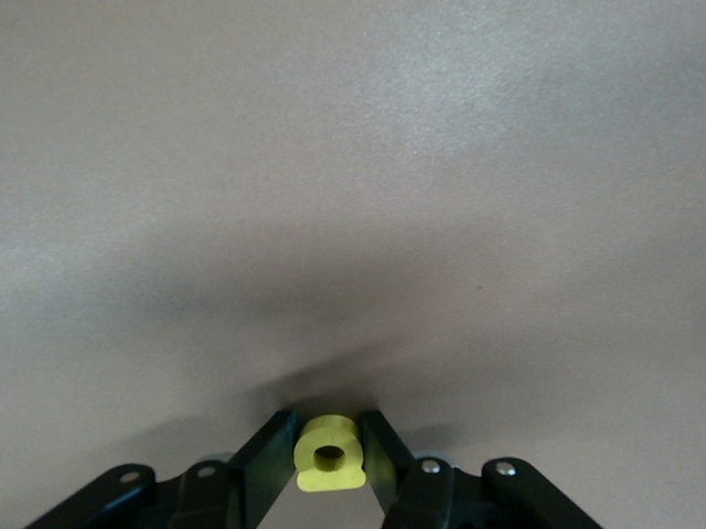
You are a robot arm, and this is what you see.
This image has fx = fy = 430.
Operator: What's the depth of point column 545, row 263 in this frame? Use a full sentence.
Robot: Point column 545, row 263 appears at a camera distance of 139mm.
Operator: How far into the scene is point column 526, row 262, counting from the camera? Use a full sentence.
Robot: Point column 526, row 262 is at a depth of 139mm.
Operator: Which of point column 35, row 449 and point column 626, row 57 is at the greater distance from the camera? Use a full sentence.
Robot: Given point column 35, row 449 and point column 626, row 57, the farther one from the lens is point column 35, row 449.
Operator: Depth order question: does point column 217, row 170 come after point column 675, row 490 going away from the camera? (Y/N)
Robot: N
Operator: For this image, determine the depth of point column 70, row 288. Use a full sentence.
Robot: Point column 70, row 288 has a depth from the camera of 142mm.
Operator: If I drew a straight line from point column 626, row 57 to point column 70, row 288, how long would it be? Use a full sentence.
Robot: The segment joining point column 626, row 57 and point column 70, row 288 has a length of 190mm.
